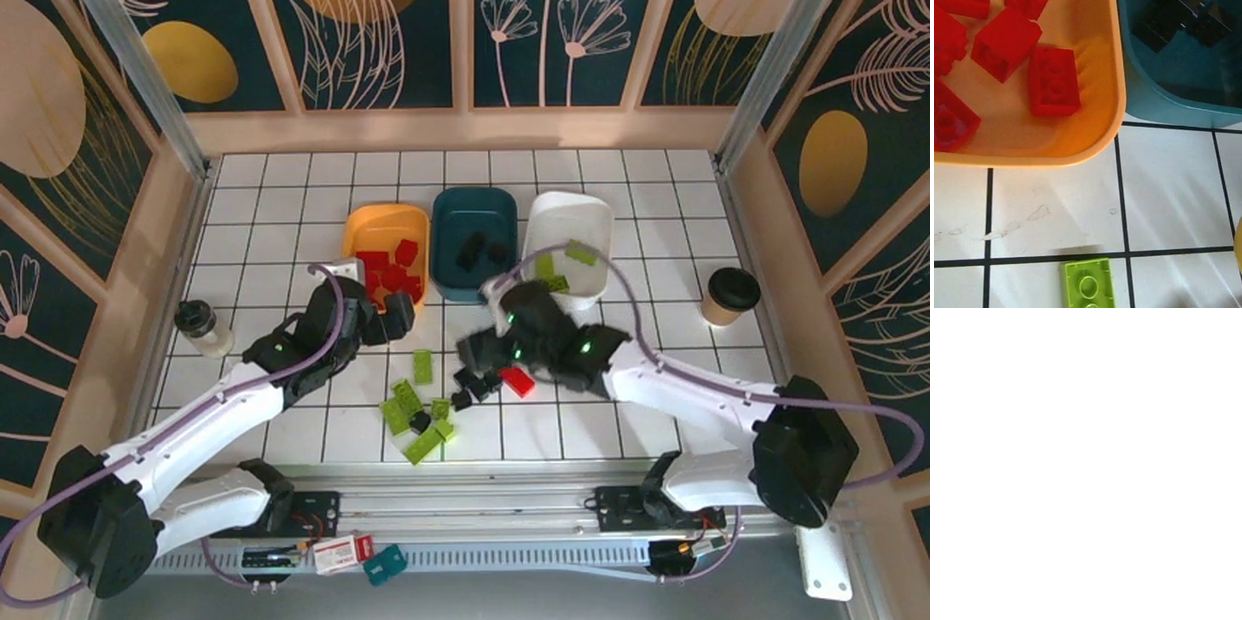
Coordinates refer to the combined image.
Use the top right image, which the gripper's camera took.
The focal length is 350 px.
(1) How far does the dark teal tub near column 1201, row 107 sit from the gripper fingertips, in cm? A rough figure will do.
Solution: 17 centimeters
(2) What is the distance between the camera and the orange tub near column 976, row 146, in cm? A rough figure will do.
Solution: 24 centimeters
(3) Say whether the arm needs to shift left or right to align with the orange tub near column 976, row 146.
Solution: left
